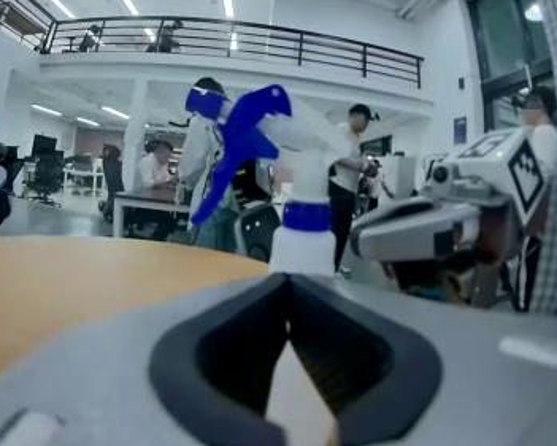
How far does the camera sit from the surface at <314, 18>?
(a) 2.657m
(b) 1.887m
a
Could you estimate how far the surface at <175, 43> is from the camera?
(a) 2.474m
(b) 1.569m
a
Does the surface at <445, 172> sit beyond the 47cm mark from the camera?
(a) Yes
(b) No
b
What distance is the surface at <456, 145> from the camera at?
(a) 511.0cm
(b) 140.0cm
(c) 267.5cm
c
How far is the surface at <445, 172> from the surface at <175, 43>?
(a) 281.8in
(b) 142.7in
b
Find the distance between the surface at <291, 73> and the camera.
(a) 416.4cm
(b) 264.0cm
b
